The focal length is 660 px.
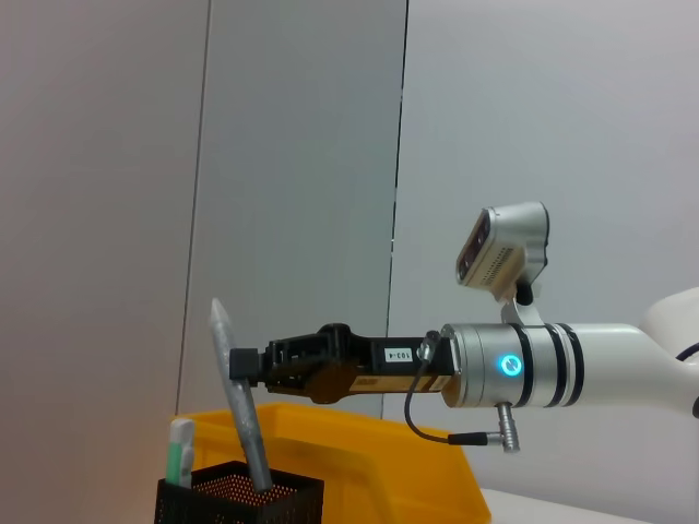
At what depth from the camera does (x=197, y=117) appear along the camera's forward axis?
0.632 m

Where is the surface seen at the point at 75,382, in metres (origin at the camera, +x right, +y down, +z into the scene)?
(-0.211, 0.094, 0.532)

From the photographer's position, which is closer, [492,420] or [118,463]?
[118,463]

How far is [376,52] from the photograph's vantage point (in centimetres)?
89.2

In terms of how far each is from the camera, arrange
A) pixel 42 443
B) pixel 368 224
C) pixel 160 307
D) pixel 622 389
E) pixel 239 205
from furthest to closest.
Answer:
pixel 368 224, pixel 239 205, pixel 160 307, pixel 42 443, pixel 622 389

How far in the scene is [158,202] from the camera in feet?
1.954

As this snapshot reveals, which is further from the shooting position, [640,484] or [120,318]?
[640,484]

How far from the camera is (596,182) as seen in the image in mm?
828

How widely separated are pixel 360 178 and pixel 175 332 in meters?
0.358

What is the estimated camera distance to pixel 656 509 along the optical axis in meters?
0.778

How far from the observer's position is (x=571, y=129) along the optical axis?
0.843m

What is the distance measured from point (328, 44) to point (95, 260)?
0.411 metres

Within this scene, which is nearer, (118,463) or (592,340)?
(592,340)

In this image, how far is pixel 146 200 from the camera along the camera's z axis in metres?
0.585

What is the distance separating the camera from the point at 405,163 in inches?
37.04

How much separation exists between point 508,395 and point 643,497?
494 mm

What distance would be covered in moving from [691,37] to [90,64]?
0.667m

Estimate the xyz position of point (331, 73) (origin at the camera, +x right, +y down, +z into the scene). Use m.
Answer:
(-0.013, -0.233, 0.810)

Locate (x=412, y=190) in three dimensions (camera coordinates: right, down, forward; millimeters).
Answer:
(99, -105, 935)

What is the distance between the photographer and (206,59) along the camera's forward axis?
0.642m

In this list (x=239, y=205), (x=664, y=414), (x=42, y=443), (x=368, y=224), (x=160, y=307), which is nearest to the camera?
(x=42, y=443)

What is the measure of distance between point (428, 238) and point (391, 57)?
0.844 feet

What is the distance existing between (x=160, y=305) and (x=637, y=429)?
0.570 meters
